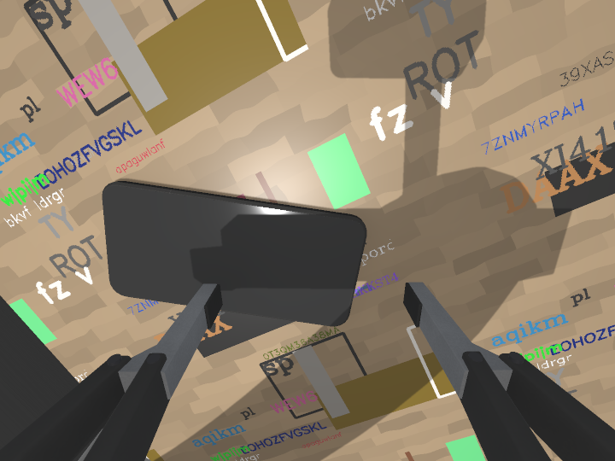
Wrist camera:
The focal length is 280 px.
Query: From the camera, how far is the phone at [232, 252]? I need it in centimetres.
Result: Looks like 17.0cm.
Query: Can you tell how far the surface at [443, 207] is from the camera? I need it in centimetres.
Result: 16.5cm, roughly.
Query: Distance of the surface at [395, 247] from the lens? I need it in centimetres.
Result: The camera is 17.3cm from the surface at [395, 247].
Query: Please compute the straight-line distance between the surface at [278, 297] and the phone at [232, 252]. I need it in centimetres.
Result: Roughly 4.1cm.
